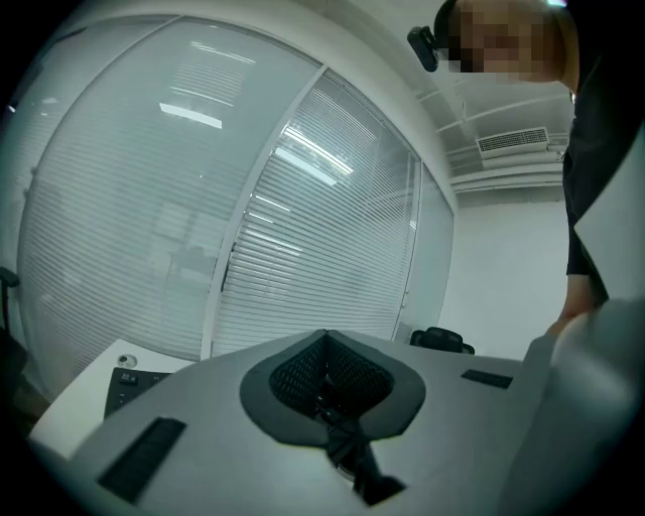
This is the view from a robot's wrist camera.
Operator: What's the camera depth reading for the surface at (207, 149)? Answer in centimetres. Round it.
Robot: 36
Operator: Depth of the surface at (438, 228) minus depth of the surface at (423, 214)? Answer in centimetres. Round it.
Robot: 19
Operator: What's the distance between the surface at (275, 269) and the surface at (297, 270)? Answer in centimetres. Round it.
Robot: 8
